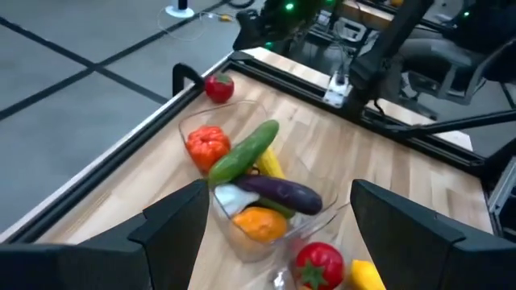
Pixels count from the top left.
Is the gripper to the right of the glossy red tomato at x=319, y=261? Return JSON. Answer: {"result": false}
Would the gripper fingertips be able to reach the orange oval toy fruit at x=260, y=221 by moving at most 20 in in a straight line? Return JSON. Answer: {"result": true}
